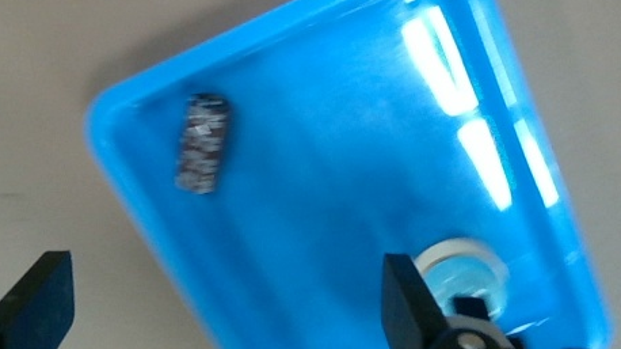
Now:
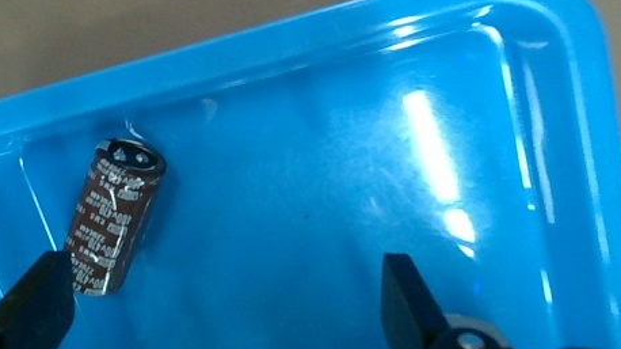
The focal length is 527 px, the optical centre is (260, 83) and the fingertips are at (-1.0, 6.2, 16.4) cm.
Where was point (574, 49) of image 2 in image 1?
out of view
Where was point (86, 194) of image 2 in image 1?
[184, 130]
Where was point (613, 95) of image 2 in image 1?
[498, 16]
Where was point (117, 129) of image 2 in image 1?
[197, 87]
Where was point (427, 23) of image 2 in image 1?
out of view
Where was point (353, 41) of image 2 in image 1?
[333, 8]
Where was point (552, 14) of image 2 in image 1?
out of view
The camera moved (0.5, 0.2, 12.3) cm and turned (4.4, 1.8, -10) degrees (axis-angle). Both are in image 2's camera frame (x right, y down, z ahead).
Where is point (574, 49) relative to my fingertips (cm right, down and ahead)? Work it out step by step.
Same point in image 1: out of view, so can't triangulate
Depth ≈ 17.5 cm
Right of the camera = (x − centre x) × depth ÷ focal length = (574 − 260) × 17.5 ÷ 527 = 10.4 cm
Down from the camera = (y − centre y) × depth ÷ focal length = (49 − 83) × 17.5 ÷ 527 = -1.1 cm
From the fingertips = (right, down, depth) − fingertips = (10.4, -1.1, 17.5) − (-1.0, 6.2, 16.4) = (11.4, -7.3, 1.1) cm
Between the fingers? no
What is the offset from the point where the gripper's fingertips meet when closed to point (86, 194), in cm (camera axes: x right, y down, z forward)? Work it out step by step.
Same point in image 1: (184, 130)
Lens distortion: small
Corrected for the turn = (184, 130) rotated by (-4.4, -1.8, 10) degrees = (156, 156)
Disparity in x = 156 − 86 = 70 px
Pixels from centre = 156 − 260 = -104 px
Depth = (focal length × move right − pixels from centre × move ahead) ÷ disparity = (527 × 0.5 − (-104) × 12.3) ÷ 70 = (263.5 − (-1279.2)) ÷ 70 = 1542.7 ÷ 70 = 22.0 cm
Right of the camera = (x − centre x) × depth ÷ focal length = (86 − 260) × 22.0 ÷ 527 = -7.3 cm
Down from the camera = (y − centre y) × depth ÷ focal length = (194 − 83) × 22.0 ÷ 527 = 4.6 cm
From the fingertips = (right, down, depth) − fingertips = (-7.3, 4.6, 22.0) − (-1.0, 6.2, 16.4) = (-6.3, -1.6, 5.6) cm
Between the fingers? no
